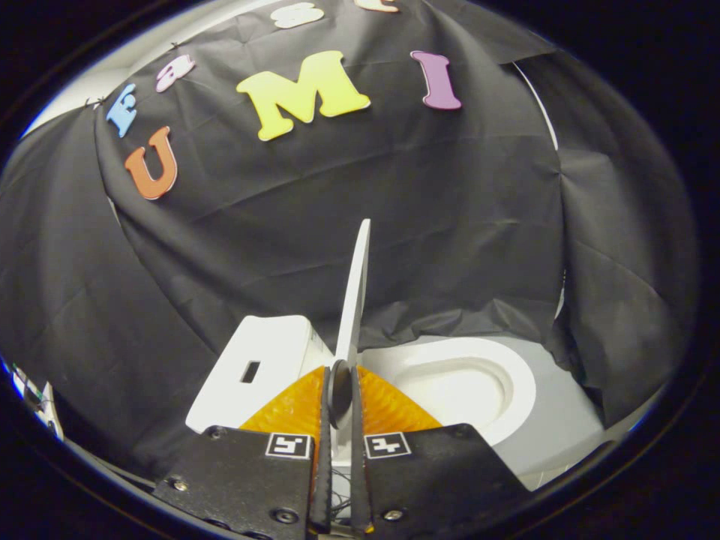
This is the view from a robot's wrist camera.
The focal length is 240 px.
Please compute the straight-line distance between the point at (510, 157) and the point at (274, 257). (Unit: cm) Reply in plain English. About 85.6 cm, straight-line.
what's the real distance the point at (521, 279) to the point at (451, 154)
(Unit: cm) Reply in plain English. Looks like 52.8 cm.
Measure the straight-line distance from the point at (263, 141) to the point at (421, 138). (Unit: cm) Reply in plain English. Somewhere around 45.0 cm.
Estimate the camera's range to the point at (451, 154). (Unit: cm) Reply in plain English. About 57.0 cm.
